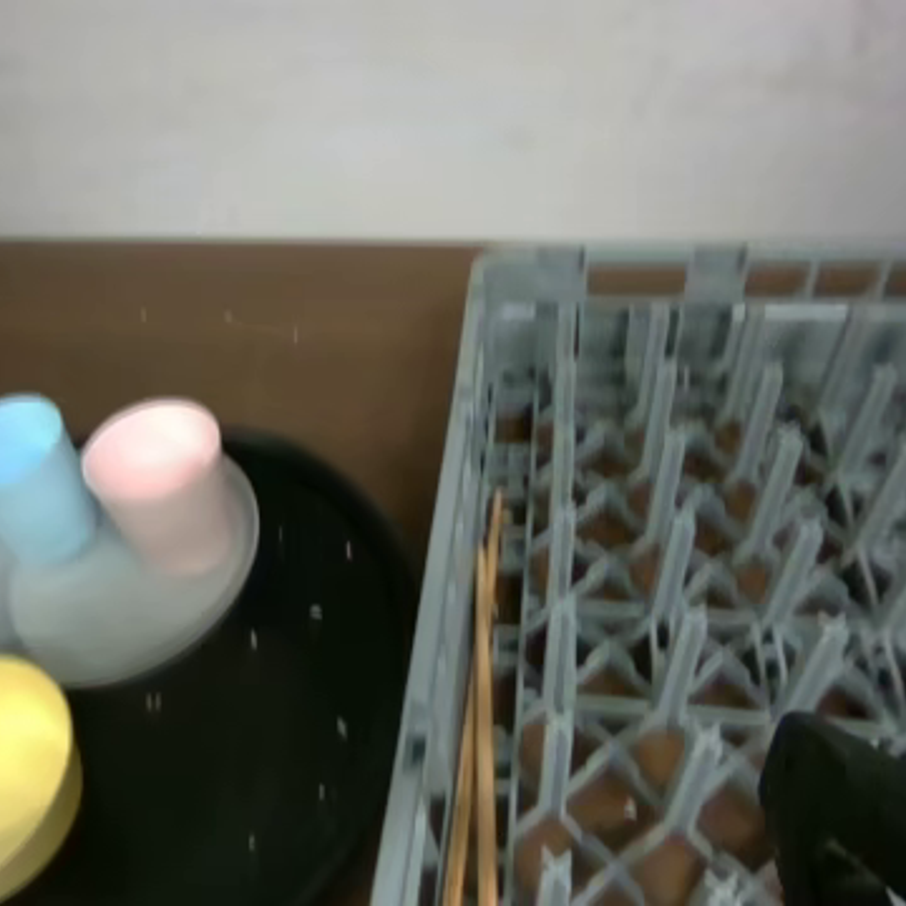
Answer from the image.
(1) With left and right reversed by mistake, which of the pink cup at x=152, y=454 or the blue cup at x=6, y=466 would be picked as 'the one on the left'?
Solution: The pink cup.
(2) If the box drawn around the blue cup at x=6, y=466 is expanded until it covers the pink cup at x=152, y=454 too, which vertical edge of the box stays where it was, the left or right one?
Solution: Left.
